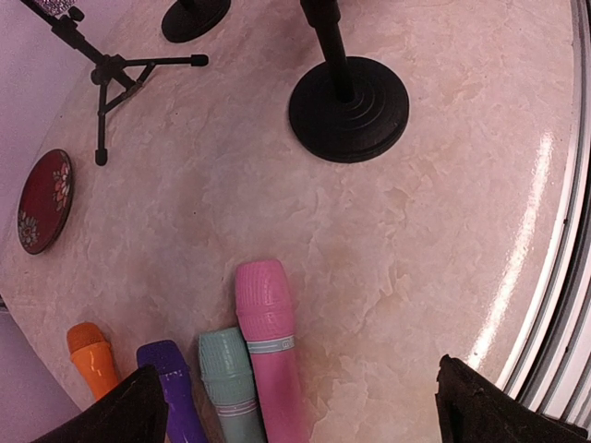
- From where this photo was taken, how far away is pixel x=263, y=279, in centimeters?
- It's roughly 23.7 centimeters from the lens.
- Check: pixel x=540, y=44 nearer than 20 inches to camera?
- Yep
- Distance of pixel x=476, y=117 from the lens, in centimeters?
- It's 25.8 centimeters away.
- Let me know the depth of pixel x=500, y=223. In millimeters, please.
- 234 millimeters or so.
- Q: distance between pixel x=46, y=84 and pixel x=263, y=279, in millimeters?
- Around 509 millimeters, point to point.
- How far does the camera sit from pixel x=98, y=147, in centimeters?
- Pixel x=98, y=147 sits about 35.6 centimeters away.
